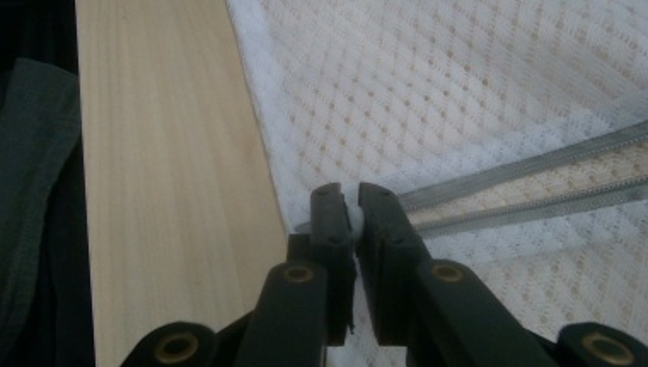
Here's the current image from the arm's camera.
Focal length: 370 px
Prompt: Give me the range from the camera to the spot at x=526, y=263.
Response: 11.3 cm

Prompt: Which lies at the greater depth: the zipper seen at x=543, y=183 or the spot at x=82, y=96?
Response: the spot at x=82, y=96

Prompt: In the actual world, the spot at x=416, y=173 is how far from the zipper seen at x=543, y=183?
Response: 3.9 cm

Prompt: Range to the spot at x=207, y=57?
Response: 14.1 cm

Prompt: How far from the camera would you say the spot at x=347, y=233 is?
Response: 7.7 cm

Prompt: For the log: distance between the spot at x=207, y=57 and the spot at x=347, y=233?
Response: 10.0 cm

Prompt: Distance of the spot at x=106, y=128 from the lens?
Response: 13.8 cm

